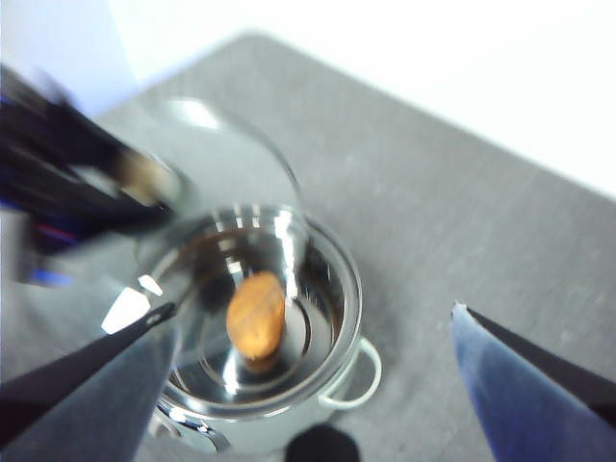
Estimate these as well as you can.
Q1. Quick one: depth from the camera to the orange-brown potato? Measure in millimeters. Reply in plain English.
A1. 464 millimeters or so.

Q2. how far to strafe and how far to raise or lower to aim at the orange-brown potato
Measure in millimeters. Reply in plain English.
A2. Shift 62 millimeters left and 180 millimeters down.

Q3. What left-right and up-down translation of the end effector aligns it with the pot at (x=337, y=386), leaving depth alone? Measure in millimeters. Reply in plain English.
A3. Just 21 millimeters right and 210 millimeters down.

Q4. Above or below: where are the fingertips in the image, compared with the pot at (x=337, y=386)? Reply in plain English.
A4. In the image, the fingertips are above the pot at (x=337, y=386).

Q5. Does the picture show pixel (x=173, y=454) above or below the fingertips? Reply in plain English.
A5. Pixel (x=173, y=454) appears below the fingertips in the picture.

